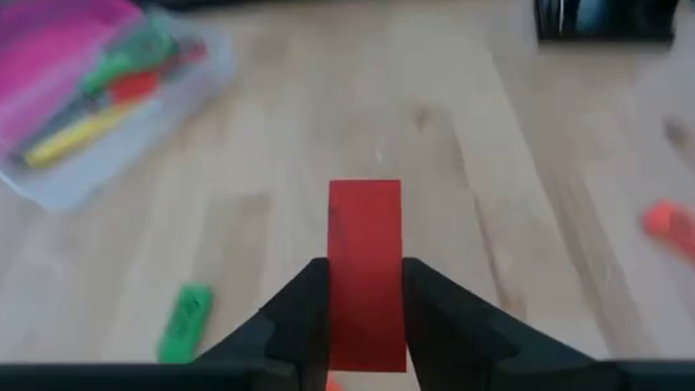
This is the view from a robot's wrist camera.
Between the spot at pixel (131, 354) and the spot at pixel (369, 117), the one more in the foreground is the spot at pixel (131, 354).
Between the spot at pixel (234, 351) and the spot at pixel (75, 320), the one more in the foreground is the spot at pixel (234, 351).
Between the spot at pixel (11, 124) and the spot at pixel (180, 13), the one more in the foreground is the spot at pixel (11, 124).
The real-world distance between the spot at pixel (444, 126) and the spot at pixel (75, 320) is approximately 0.292 m.
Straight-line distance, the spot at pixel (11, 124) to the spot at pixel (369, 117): 0.316 m.
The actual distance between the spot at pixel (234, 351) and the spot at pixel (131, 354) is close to 0.222 m.
